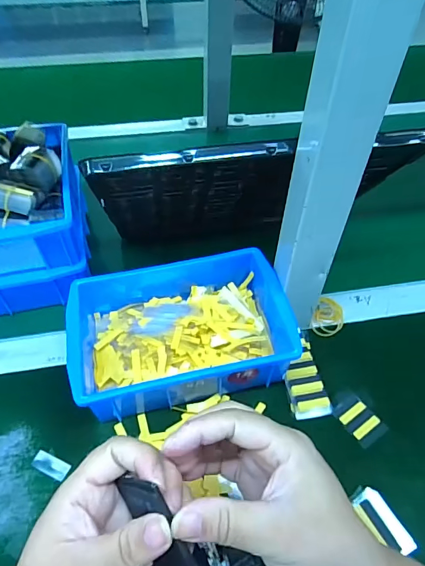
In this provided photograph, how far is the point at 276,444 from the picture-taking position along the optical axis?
8.41 inches

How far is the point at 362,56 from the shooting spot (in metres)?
0.23

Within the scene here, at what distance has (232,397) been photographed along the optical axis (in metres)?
0.39

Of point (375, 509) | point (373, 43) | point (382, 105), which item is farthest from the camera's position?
point (375, 509)

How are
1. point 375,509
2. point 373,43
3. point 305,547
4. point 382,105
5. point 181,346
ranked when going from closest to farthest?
point 305,547
point 373,43
point 382,105
point 375,509
point 181,346

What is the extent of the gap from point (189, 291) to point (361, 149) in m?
0.23

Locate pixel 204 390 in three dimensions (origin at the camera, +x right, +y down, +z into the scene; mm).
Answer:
(-7, 102, 378)

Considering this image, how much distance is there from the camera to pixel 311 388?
0.39m

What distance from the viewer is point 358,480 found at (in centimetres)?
33.8

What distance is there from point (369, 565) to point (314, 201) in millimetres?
224

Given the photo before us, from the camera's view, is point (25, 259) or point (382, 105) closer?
point (382, 105)

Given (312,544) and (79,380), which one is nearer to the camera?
(312,544)

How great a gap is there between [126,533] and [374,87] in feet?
0.92

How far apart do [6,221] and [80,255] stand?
7.6cm

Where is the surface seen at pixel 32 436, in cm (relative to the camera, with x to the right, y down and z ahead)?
(-16.4, 14.0, 36.2)

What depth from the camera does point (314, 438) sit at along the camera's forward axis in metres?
0.36

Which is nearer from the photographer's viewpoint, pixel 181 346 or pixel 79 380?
pixel 79 380

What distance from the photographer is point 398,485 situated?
0.34 m

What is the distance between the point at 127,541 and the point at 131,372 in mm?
189

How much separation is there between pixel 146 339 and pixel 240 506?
0.22m

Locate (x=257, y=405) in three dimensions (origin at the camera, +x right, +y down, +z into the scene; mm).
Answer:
(43, 117, 381)

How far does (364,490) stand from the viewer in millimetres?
330

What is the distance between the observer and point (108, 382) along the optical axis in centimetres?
37.4
